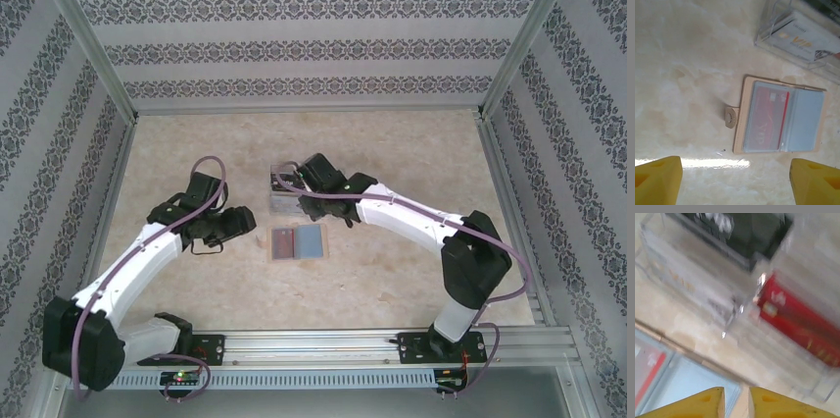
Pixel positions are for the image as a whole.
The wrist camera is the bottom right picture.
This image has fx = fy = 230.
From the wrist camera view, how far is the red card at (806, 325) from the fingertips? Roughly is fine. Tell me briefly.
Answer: About 9 cm.
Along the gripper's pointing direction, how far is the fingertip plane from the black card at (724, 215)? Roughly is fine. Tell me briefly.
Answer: 9 cm.
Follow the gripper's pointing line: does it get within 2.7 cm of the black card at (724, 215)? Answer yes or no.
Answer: No.
